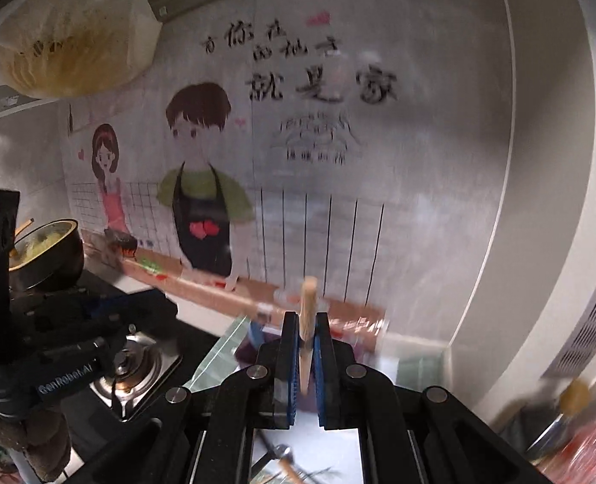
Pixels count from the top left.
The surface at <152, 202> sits 22.5 in from the camera.
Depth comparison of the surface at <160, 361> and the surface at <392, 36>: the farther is the surface at <160, 361>.
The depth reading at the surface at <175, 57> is 15.3 in.
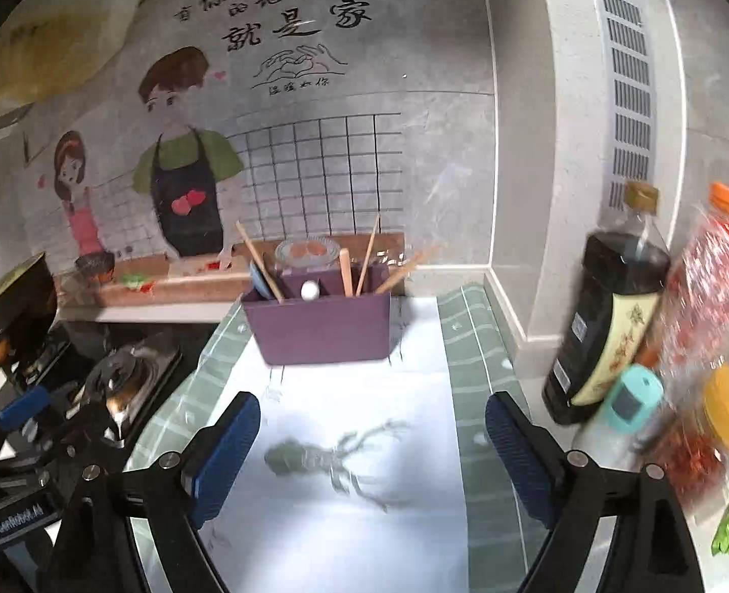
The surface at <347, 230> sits 19.8 in from the camera.
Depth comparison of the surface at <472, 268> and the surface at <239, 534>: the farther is the surface at <472, 268>.
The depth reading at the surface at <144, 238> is 21.3 in.
